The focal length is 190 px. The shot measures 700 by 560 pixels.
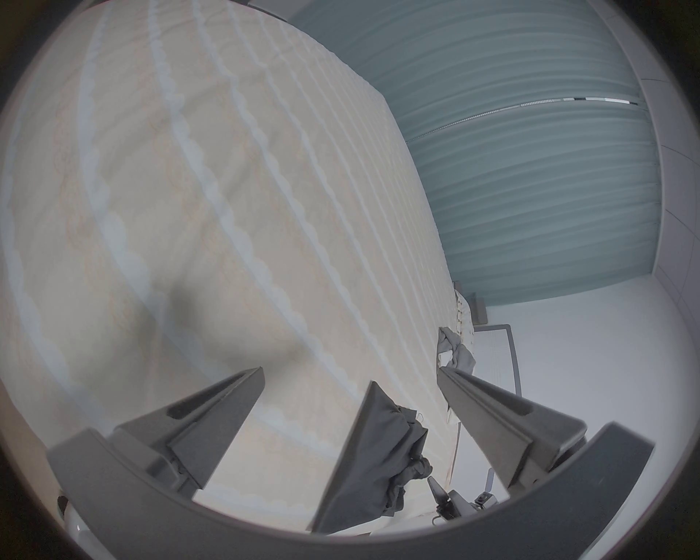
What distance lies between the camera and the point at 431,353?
546mm

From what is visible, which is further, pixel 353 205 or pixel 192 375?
pixel 353 205

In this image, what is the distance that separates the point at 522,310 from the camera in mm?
1403

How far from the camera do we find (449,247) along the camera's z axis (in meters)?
1.518

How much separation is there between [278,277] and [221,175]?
0.323 feet

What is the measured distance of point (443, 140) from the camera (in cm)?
106.0

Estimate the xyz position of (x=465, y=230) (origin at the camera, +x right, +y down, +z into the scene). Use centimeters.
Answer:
(95.1, -41.2, 137.6)

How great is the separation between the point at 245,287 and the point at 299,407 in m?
0.118

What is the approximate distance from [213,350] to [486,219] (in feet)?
5.635

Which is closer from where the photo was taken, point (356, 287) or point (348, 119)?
point (356, 287)

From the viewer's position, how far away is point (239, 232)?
5.28 inches

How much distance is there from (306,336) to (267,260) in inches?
3.14

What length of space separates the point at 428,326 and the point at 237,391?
1.865 ft

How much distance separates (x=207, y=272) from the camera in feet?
0.364

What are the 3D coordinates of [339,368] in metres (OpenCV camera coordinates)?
(-0.010, 0.100, 0.204)

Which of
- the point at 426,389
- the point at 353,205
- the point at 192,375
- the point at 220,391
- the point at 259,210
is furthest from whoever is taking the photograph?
the point at 426,389

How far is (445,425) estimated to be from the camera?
0.674 meters

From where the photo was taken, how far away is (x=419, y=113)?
100.8 cm

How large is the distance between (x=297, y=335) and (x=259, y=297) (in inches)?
1.99

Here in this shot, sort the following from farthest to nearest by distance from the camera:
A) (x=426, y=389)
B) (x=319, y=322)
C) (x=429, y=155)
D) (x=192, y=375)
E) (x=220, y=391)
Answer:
(x=429, y=155) > (x=426, y=389) > (x=319, y=322) > (x=192, y=375) > (x=220, y=391)

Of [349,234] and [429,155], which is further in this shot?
[429,155]

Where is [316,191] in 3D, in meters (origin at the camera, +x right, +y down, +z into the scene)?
(-0.040, -0.109, 0.217)

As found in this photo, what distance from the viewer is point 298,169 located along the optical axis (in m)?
0.196
